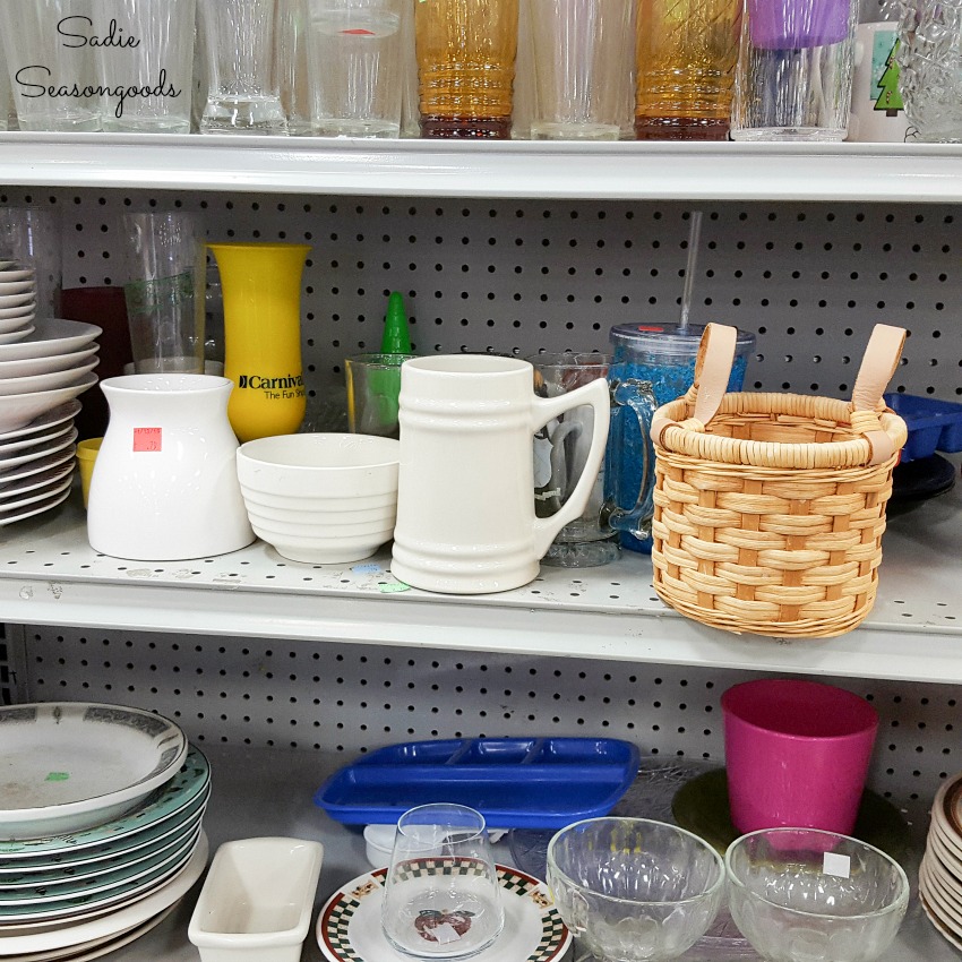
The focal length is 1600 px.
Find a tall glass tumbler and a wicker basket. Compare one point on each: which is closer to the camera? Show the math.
Tall glass tumbler: pixel (165, 291), depth ≈ 119.5 cm
Wicker basket: pixel (774, 498), depth ≈ 95.8 cm
Depths: 95.8 < 119.5
Answer: wicker basket
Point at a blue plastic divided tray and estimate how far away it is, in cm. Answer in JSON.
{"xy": [486, 779], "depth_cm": 126.2}
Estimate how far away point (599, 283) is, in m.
1.26
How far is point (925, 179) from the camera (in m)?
0.97
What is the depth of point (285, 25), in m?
1.11
